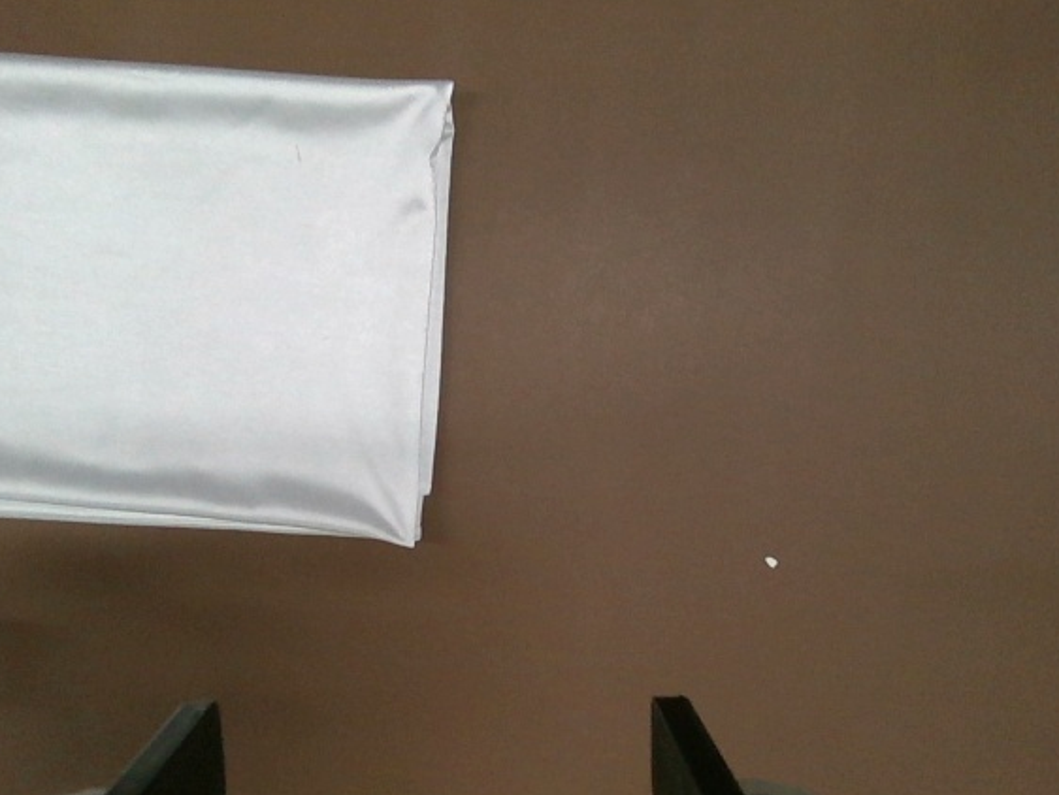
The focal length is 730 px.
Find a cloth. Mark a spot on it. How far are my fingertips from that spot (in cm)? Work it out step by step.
Where the fingertips would meet: pixel (438, 707), depth: about 16.4 cm
Cloth: pixel (162, 277), depth: about 56.1 cm
Forward = object depth - fingertip depth = 56.1 - 16.4 = 39.7 cm
Right of the fingertips: about -23.9 cm
Down from the fingertips: about -18.7 cm
Distance = sqrt(forward^2 + right^2 + down^2) = sqrt(39.7^2 + (-23.9)^2 + (-18.7)^2) = 50.0 cm
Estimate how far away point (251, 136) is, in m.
0.548
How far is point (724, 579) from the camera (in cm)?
59.4
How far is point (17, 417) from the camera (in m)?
0.569
